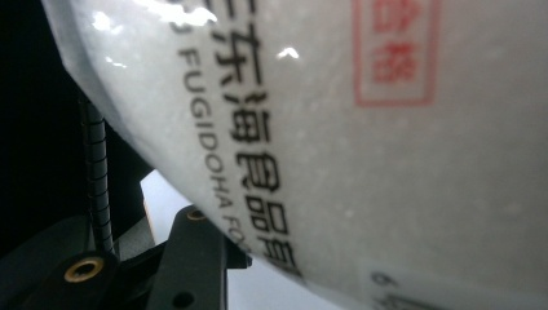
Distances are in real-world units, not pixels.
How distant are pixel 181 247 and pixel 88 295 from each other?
0.023m

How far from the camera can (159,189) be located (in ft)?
1.245

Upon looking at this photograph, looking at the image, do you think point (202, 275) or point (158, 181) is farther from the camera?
point (158, 181)

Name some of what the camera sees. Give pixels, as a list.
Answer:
- printed bag [362,142]

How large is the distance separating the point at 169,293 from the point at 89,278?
0.023 m

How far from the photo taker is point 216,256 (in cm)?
7.6

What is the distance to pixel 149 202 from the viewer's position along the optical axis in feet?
1.223

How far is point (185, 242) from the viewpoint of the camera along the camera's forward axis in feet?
0.262

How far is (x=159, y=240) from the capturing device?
1.045 ft

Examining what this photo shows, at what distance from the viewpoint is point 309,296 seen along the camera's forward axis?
0.673 ft

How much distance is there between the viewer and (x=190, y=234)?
0.083 meters

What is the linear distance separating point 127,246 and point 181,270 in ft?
4.906

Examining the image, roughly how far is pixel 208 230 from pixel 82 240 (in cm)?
21.9

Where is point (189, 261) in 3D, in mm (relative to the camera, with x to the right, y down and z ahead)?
(-22, 28, 73)

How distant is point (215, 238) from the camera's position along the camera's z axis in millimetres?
83

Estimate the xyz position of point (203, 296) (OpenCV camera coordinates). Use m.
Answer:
(-0.016, 0.032, 0.063)
